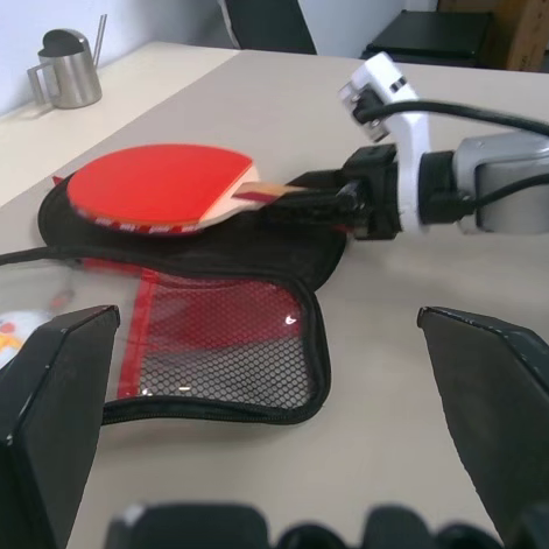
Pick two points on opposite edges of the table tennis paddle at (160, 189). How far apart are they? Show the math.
Actual span ~ 19.6 cm
Edges: (67, 189), (302, 189)
Apparent span = 302 - 67 = 235 px
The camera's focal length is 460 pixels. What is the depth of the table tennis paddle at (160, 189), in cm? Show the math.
Depth = focal length * actual span / apparent span = 460 * 19.6 / 235 = 38.4 cm
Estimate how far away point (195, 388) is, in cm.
26.3
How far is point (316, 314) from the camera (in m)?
0.294
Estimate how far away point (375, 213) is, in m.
0.307
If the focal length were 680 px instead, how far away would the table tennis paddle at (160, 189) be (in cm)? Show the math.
Depth = focal length * actual span / apparent span = 680 * 19.6 / 235 = 56.7 cm
